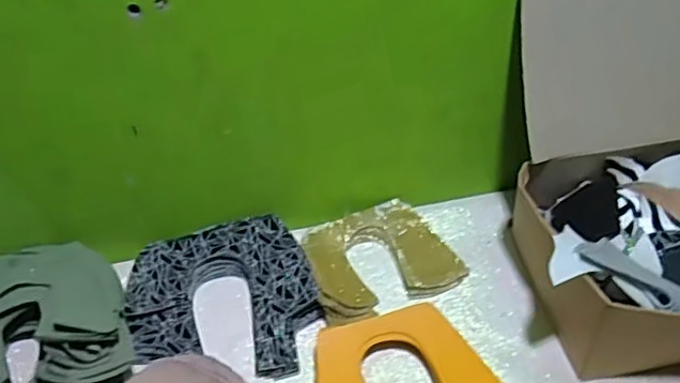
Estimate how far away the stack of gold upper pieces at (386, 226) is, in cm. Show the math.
Edges: (319, 301), (456, 254)
Physical size ≈ 15.9 cm
Apparent size = sqrt((456 - 319)^2 + (301 - 254)^2) = 145 px
Focal length ≈ 640 px
Depth = focal length * physical size / apparent size = 640 * 15.9 / 145 = 70.2 cm
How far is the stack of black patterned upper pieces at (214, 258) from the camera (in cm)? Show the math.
Edges: (124, 309), (323, 310)
Physical size ≈ 20.5 cm
Apparent size = sqrt((323 - 124)^2 + (310 - 309)^2) = 199 px
Depth = focal length * physical size / apparent size = 640 * 20.5 / 199 = 65.9 cm
